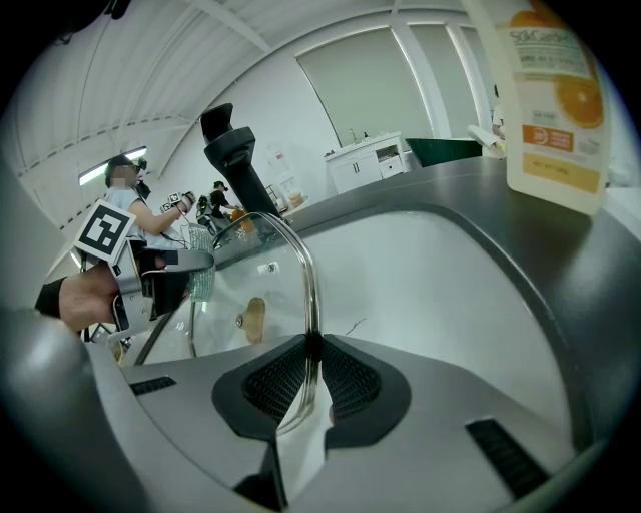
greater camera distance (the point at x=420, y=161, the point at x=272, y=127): The point at x=272, y=127.
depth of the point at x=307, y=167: 2.16 metres.
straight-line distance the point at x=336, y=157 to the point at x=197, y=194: 2.82 metres.
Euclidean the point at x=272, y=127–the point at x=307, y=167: 0.85 metres.
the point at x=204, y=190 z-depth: 2.46 metres.
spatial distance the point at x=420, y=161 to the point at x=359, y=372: 2.44 metres.
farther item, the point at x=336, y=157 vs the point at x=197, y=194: The point at x=197, y=194.
